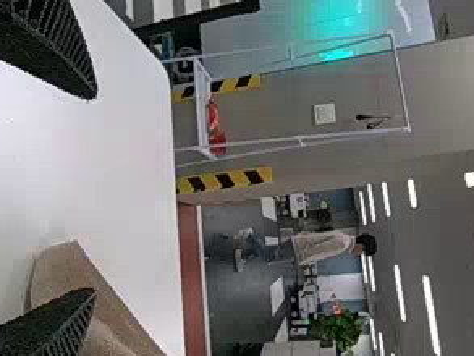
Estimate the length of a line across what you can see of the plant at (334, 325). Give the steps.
Physical size ~ 103.9 cm
Edge pixels: (321, 316), (356, 341)
Size in the image = sqrt((356 - 321)**2 + (341 - 316)**2) = 43 px
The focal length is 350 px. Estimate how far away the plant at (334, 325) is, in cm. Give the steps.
Depth = focal length * physical size / size in the image = 350 * 103.9 / 43 = 845.7 cm
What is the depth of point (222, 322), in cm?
356.2
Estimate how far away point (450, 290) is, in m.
4.836
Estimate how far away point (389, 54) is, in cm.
212.9
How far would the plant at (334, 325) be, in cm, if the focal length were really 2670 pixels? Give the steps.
Depth = focal length * physical size / size in the image = 2670 * 103.9 / 43 = 6451.5 cm
